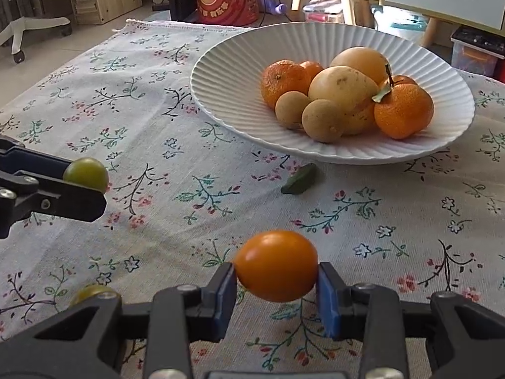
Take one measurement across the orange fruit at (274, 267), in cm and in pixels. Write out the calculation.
Actual size ~ 2.8 cm
Opposite edges: (272, 301), (277, 230)
Apparent size = sqrt((277 - 272)**2 + (301 - 230)**2) = 71 px
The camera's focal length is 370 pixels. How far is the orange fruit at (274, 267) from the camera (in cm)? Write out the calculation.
Depth = focal length * actual size / apparent size = 370 * 2.8 / 71 = 14.6 cm
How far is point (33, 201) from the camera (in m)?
0.134
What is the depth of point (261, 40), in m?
0.318
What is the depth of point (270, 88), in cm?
25.4
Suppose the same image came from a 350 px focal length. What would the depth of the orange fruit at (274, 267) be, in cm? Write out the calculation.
Depth = focal length * actual size / apparent size = 350 * 2.8 / 71 = 13.8 cm
